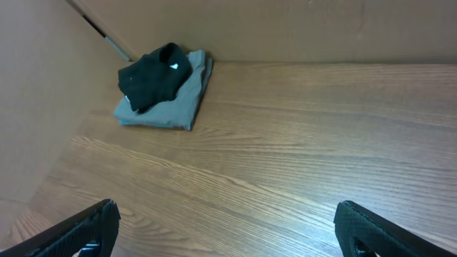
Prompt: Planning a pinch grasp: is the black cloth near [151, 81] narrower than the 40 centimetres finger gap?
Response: Yes.

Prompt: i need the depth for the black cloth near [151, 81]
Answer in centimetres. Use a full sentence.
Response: The black cloth near [151, 81] appears at a camera distance of 69 centimetres.

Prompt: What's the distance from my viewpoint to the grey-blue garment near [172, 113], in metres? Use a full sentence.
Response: The grey-blue garment near [172, 113] is at a depth of 0.68 metres.

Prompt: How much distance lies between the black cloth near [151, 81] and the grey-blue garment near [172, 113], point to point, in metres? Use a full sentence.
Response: The black cloth near [151, 81] and the grey-blue garment near [172, 113] sit about 0.12 metres from each other.

